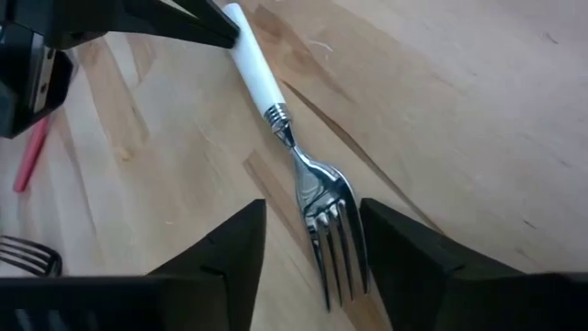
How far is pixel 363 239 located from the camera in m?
0.110

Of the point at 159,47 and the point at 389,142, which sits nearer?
the point at 389,142

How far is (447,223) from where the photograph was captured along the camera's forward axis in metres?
0.095

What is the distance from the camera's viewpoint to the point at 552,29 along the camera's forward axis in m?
0.090

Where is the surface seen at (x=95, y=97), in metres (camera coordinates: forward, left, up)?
(0.269, 0.179, 0.059)

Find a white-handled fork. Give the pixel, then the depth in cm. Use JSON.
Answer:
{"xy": [275, 105], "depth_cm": 14.0}

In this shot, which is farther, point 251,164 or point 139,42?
point 139,42

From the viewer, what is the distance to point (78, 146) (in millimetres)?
269

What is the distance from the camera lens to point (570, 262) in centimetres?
7.8

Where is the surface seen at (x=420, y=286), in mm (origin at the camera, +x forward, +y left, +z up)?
(68, -30, -28)

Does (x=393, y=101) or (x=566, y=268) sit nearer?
(x=566, y=268)

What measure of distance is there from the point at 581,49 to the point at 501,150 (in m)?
0.035

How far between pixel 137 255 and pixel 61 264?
4.26 inches

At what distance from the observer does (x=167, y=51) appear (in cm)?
21.3

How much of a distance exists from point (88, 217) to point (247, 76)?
180mm

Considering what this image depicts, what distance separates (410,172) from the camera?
0.105m

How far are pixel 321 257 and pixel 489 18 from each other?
10.4 centimetres

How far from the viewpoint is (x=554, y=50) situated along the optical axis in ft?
0.291
